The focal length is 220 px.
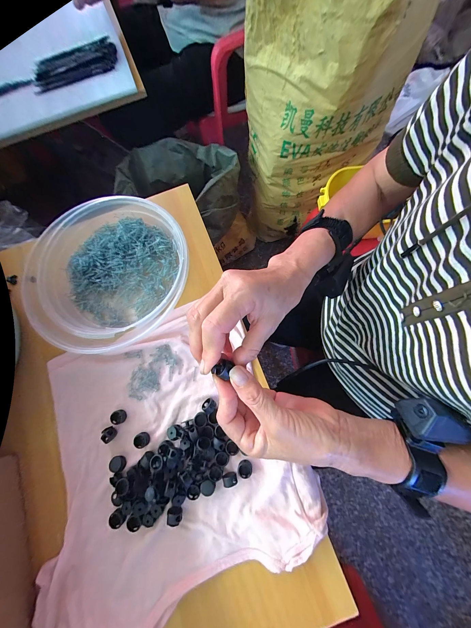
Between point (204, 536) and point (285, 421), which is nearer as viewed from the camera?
point (285, 421)

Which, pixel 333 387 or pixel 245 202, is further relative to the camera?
pixel 245 202

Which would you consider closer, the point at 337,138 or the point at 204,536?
the point at 204,536

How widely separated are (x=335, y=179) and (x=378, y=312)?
452 mm

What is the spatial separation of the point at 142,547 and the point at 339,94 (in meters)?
0.768

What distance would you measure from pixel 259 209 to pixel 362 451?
2.589 feet

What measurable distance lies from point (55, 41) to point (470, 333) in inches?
42.16

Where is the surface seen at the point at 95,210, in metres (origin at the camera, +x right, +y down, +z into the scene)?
(-0.208, -0.153, 0.334)

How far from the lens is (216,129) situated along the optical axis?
0.764 m

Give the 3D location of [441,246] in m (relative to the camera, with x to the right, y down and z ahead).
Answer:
(0.168, -0.055, 0.183)

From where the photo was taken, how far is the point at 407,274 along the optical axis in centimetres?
22.0

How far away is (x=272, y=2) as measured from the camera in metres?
0.384

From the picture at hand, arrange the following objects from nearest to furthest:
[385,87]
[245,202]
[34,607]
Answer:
[34,607] < [385,87] < [245,202]

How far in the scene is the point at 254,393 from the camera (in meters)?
0.189

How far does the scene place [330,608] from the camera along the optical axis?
240 millimetres

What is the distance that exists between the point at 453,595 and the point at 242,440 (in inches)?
38.34

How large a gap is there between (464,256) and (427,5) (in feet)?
1.733

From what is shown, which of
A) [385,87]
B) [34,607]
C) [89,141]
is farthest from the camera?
[89,141]

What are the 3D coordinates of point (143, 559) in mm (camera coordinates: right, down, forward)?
(-103, 275, 252)

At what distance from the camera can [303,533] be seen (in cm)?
24.4

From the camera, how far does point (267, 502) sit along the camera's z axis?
0.860 ft

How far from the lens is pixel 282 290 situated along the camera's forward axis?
0.671 feet

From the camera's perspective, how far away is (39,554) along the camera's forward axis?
25.8 centimetres
